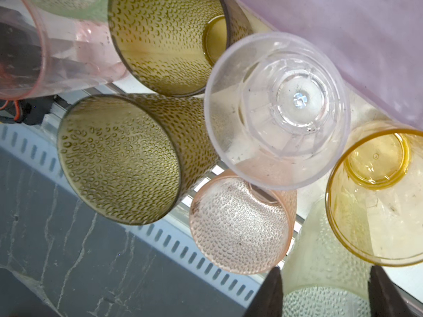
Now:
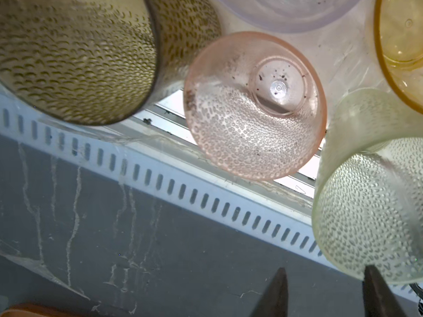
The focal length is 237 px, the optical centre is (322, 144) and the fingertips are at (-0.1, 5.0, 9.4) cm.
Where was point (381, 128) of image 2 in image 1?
[318, 273]
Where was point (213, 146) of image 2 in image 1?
[205, 238]
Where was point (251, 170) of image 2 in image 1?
[230, 262]
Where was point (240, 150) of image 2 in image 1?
[226, 239]
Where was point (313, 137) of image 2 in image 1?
[285, 238]
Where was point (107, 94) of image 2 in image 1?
[143, 197]
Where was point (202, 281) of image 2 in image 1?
out of view
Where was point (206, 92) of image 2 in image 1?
[209, 198]
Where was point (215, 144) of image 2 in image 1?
[207, 236]
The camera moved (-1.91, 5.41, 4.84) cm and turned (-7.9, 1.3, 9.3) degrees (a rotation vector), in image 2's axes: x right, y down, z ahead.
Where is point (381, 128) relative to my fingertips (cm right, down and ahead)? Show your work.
In image 1: (318, 273)
Lens distortion: small, but non-square pixels can throw off triangulation
Estimated depth: about 9.6 cm
Right of the camera = (x - centre x) * depth / focal length = (381 - 322) * 9.6 / 237 = 2.4 cm
Down from the camera = (y - centre y) * depth / focal length = (128 - 144) * 9.6 / 237 = -0.6 cm
Offset = (right, down, depth) - fingertips = (2.4, -0.6, 9.6) - (-0.1, 5.0, 9.4) = (2.5, -5.6, 0.2) cm
Between the fingers? no
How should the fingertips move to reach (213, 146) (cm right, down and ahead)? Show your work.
In image 1: (205, 238)
Lens distortion: small, but non-square pixels can throw off triangulation
Estimated depth: about 13.5 cm
Right of the camera = (x - centre x) * depth / focal length = (213 - 322) * 13.5 / 237 = -6.2 cm
Down from the camera = (y - centre y) * depth / focal length = (146 - 144) * 13.5 / 237 = 0.1 cm
Offset = (right, down, depth) - fingertips = (-6.2, 0.1, 13.5) - (-0.1, 5.0, 9.4) = (-6.1, -4.9, 4.1) cm
Between the fingers? no
